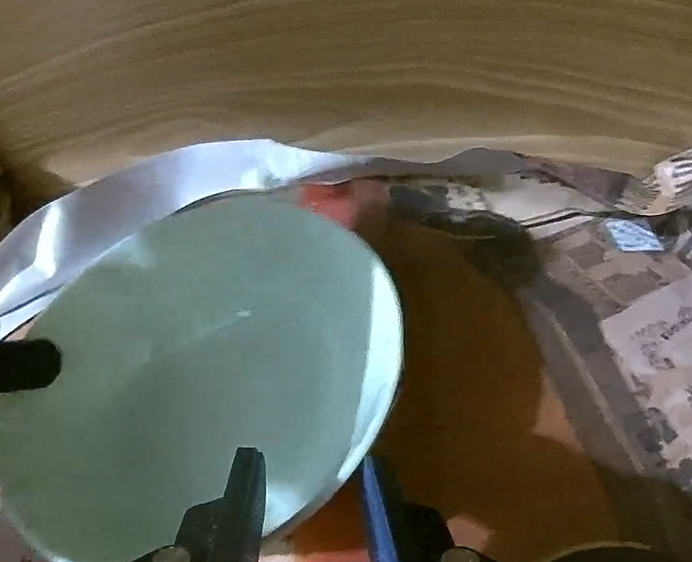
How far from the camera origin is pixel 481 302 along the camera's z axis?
8.27 inches

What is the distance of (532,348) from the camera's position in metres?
0.188

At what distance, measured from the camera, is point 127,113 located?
256 millimetres

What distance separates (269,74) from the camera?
23.5cm

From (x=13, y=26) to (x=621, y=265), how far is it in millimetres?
349

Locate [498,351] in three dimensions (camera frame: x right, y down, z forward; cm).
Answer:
(6.0, 2.6, 18.9)

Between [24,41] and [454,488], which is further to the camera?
[24,41]

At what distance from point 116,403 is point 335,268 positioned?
93 millimetres

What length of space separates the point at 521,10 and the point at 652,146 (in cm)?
9.7

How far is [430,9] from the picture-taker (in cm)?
20.0

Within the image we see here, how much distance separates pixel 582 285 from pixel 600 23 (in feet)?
0.402

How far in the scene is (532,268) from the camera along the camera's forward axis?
0.730ft

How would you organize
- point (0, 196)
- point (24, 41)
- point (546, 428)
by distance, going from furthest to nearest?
point (0, 196), point (24, 41), point (546, 428)

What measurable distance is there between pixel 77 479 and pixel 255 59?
20.2cm

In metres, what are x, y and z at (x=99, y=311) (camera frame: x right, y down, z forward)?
(-0.093, 0.010, 0.174)

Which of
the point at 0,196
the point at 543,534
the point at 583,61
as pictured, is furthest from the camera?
the point at 0,196

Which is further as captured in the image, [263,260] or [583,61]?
[583,61]

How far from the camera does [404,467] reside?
16.0 cm

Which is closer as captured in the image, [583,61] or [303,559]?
[303,559]

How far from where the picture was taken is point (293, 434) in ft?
0.507

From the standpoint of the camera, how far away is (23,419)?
0.478ft

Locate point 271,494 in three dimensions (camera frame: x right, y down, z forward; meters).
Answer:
(-0.022, 0.065, 0.142)

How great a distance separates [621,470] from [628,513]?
0.052 ft
